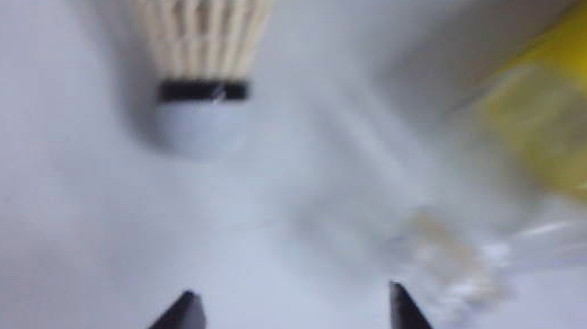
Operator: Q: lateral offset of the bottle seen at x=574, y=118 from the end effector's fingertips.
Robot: Right 69 millimetres.
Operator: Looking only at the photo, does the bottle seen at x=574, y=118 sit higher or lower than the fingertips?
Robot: Higher.
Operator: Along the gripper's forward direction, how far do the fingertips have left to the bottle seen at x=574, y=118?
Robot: 53 millimetres.
